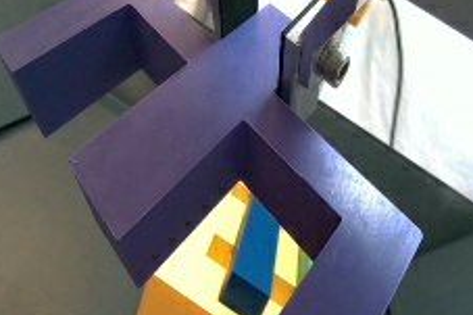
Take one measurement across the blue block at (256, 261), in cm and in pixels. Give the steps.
Physical size ~ 3.9 cm
Opposite edges: (233, 254), (273, 267)
Size in the image = sqrt((273 - 233)**2 + (267 - 254)**2) = 42 px
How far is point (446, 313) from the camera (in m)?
0.43
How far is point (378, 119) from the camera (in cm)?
58.2
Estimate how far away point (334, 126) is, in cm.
53.3
